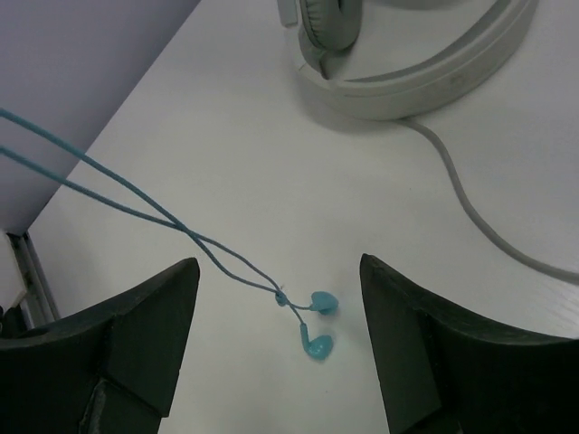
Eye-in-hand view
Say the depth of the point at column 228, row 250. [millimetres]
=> It's roughly 298 mm from the lens.
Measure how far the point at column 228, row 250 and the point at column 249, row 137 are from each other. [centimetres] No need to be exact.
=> They're about 12 cm apart.
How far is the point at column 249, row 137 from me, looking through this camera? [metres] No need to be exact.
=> Roughly 0.35 m.
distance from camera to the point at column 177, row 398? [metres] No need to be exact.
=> I'd estimate 0.27 m.
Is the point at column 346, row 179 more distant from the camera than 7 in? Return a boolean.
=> true
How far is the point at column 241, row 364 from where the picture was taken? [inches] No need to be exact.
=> I'd say 10 in.
